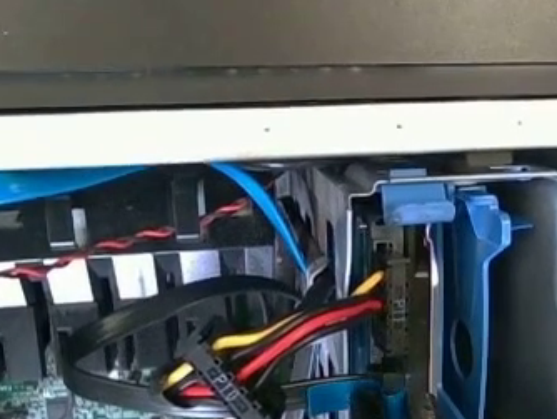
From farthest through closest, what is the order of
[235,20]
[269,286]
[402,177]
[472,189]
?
[269,286] → [472,189] → [402,177] → [235,20]

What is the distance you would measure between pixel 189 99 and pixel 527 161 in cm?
8.9

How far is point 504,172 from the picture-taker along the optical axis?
0.161m

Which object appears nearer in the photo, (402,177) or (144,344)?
(402,177)

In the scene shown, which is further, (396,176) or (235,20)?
(396,176)

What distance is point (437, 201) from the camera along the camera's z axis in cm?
15.6

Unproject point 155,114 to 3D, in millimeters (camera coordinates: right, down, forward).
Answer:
(-24, -19, 137)

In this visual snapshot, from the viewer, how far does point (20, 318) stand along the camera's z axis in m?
0.218

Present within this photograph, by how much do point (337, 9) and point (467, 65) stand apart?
0.101 ft

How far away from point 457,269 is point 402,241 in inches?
1.76

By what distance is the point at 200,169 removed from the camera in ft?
0.666

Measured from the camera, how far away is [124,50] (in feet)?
0.436

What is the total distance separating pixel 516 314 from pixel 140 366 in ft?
0.427

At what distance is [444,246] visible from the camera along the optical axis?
0.209 metres

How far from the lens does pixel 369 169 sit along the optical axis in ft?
0.560

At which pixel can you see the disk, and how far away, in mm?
(429,323), 173 mm

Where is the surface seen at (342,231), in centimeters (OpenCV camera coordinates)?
(1.7, 0.6, 16.9)

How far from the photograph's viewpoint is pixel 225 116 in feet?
0.452
